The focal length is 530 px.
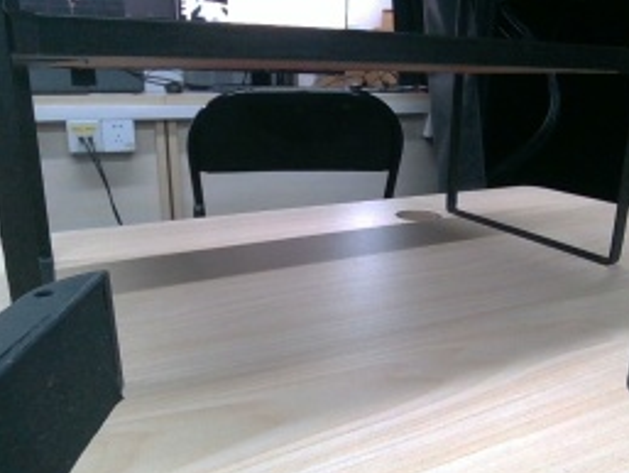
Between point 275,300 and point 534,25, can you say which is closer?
point 275,300

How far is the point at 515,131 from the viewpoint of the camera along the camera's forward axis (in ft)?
5.271

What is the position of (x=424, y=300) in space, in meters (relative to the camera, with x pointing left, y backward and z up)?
(-0.072, -0.347, -0.042)

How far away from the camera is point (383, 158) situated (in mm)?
1086

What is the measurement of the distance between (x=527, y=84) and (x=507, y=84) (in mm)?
55

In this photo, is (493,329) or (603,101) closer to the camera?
(493,329)

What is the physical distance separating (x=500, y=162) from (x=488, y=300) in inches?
55.27

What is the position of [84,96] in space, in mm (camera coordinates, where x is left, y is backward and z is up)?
(635, -1483, 384)

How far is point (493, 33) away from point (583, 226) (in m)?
1.197

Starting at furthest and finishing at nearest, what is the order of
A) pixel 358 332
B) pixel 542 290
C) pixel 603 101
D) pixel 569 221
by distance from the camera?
pixel 603 101, pixel 569 221, pixel 542 290, pixel 358 332

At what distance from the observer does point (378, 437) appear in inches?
8.19

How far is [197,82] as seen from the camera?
1944 mm

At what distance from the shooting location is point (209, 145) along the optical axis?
40.56 inches

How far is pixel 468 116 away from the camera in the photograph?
1.561m

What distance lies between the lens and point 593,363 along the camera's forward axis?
26.3 cm

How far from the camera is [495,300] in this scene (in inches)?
13.64

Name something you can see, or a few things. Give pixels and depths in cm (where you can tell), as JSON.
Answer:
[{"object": "wall socket", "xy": [104, 138], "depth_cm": 147.6}, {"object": "chair", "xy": [292, 138], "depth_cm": 104.1}, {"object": "table", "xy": [390, 363], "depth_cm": 26.4}, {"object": "rack", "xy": [30, 143]}]

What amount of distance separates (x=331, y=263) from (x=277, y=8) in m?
1.697
